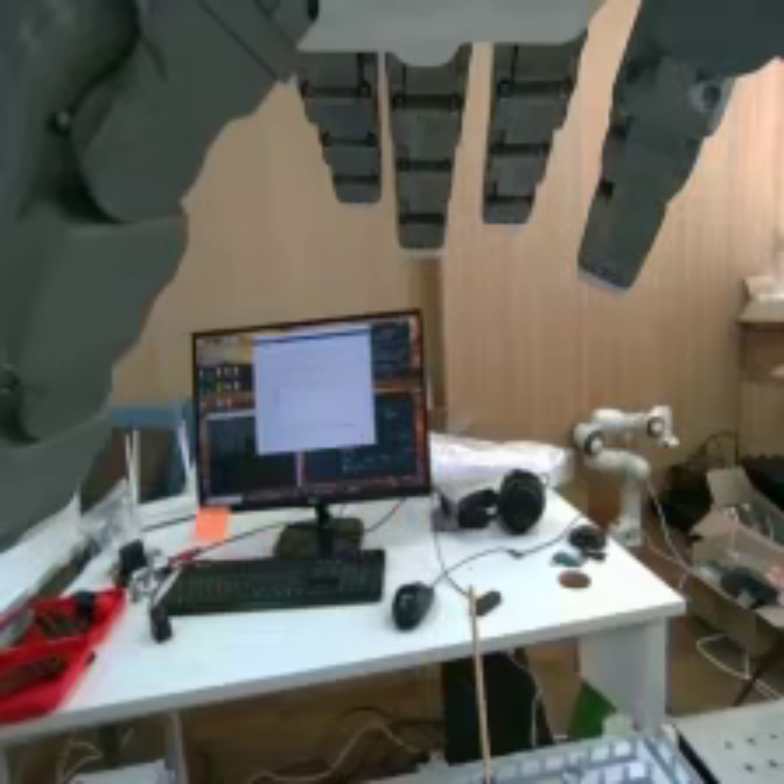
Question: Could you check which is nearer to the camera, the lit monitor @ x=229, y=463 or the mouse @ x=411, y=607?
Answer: The mouse is closer.

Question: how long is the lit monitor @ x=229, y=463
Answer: Probably 52.1 cm.

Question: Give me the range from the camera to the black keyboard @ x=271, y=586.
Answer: About 93.9 cm.

